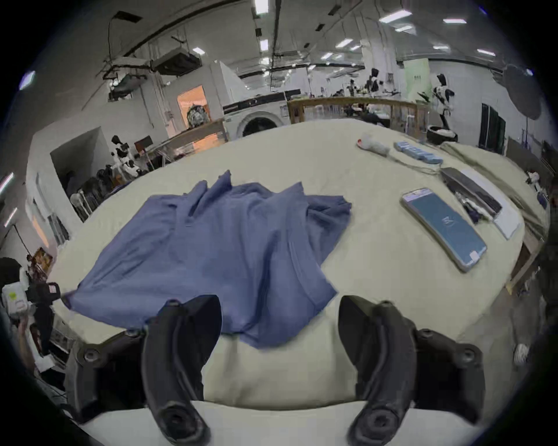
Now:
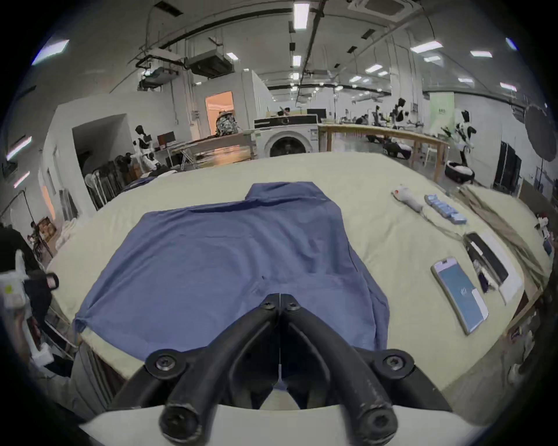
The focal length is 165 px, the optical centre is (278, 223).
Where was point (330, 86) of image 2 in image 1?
[303, 66]
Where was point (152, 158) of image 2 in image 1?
[132, 166]
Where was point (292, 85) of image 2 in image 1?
[264, 71]
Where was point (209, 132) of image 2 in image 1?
[184, 129]
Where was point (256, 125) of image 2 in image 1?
[225, 110]
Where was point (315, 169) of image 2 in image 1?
[281, 138]
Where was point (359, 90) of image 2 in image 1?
[332, 67]
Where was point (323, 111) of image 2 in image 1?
[298, 91]
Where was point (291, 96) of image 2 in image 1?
[265, 81]
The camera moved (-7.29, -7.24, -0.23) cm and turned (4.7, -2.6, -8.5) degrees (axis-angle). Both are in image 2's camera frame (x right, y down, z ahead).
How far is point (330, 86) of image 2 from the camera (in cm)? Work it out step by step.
Same point in image 1: (303, 66)
Lens distortion: too large to triangulate
Depth ≈ 582.1 cm
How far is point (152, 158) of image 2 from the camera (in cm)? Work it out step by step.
Same point in image 1: (132, 166)
Lens distortion: too large to triangulate
Depth ≈ 302.2 cm
